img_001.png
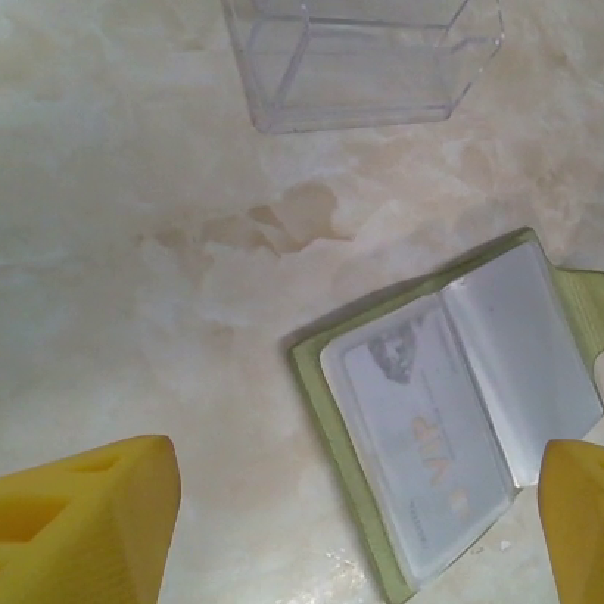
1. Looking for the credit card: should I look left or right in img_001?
right
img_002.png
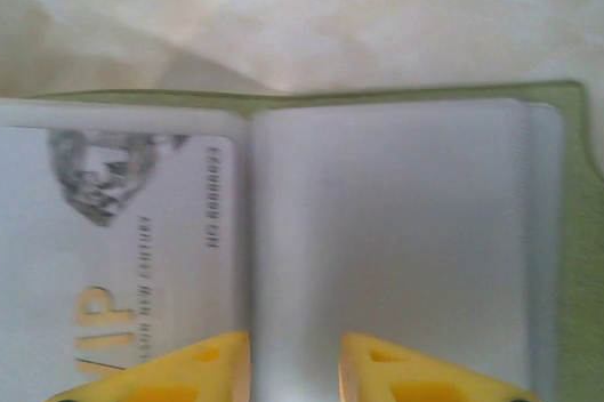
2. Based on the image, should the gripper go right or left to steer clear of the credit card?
right
